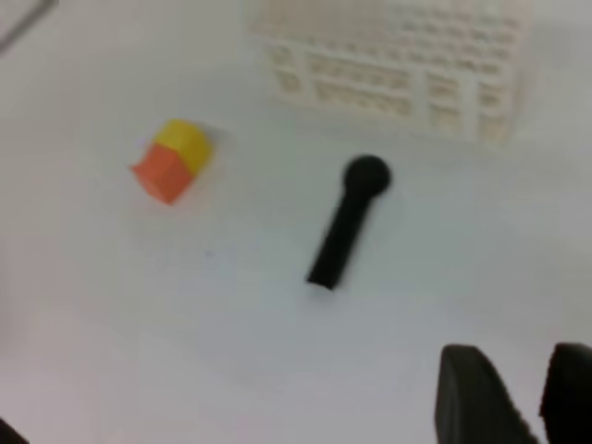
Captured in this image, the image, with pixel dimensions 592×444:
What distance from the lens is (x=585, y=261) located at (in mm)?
349

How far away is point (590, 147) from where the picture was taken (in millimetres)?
394

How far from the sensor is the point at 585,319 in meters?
0.331

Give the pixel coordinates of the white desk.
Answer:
(232, 351)

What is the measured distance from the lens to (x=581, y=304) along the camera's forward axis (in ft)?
1.103

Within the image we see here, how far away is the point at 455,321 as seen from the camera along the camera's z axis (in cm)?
34.3

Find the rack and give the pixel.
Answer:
(399, 66)

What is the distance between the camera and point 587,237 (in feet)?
1.171
